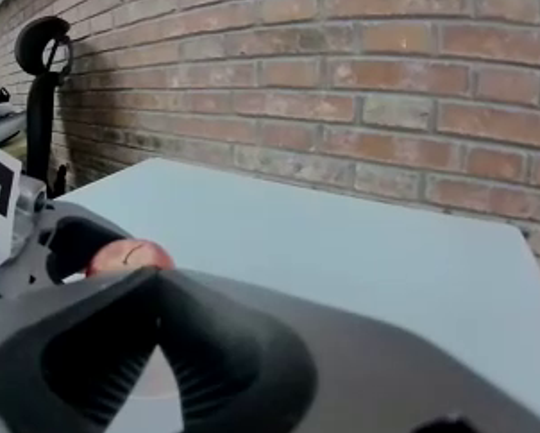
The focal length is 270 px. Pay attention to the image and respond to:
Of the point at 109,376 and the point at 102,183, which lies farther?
the point at 102,183

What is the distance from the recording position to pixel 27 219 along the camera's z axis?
0.138m

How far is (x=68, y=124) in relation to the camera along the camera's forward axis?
29.46 inches

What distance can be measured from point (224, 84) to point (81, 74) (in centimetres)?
53.6

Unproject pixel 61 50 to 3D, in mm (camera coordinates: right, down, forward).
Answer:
(-615, -487, 543)

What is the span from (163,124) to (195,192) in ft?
0.731

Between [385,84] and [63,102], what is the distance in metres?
0.989

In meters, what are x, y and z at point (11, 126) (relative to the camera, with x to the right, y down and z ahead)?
(-0.987, -0.301, 0.688)

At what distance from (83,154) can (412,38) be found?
986mm

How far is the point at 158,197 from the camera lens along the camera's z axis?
0.482 m

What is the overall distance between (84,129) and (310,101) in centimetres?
73.9

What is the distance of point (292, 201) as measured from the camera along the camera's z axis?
1.638 ft

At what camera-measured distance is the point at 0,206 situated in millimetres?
105

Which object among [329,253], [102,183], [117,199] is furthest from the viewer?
[102,183]

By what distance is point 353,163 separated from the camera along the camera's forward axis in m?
0.485

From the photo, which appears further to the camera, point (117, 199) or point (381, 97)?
point (117, 199)

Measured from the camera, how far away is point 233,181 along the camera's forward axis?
55.4cm

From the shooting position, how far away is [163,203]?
1.534 ft

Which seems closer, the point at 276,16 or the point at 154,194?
the point at 276,16

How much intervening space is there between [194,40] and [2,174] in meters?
0.487

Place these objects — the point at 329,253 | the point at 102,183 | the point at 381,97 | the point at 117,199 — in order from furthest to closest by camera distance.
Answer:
the point at 102,183
the point at 117,199
the point at 381,97
the point at 329,253

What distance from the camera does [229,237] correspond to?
15.88 inches

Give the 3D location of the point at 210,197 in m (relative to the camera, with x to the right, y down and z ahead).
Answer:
(-0.108, -0.033, 0.496)
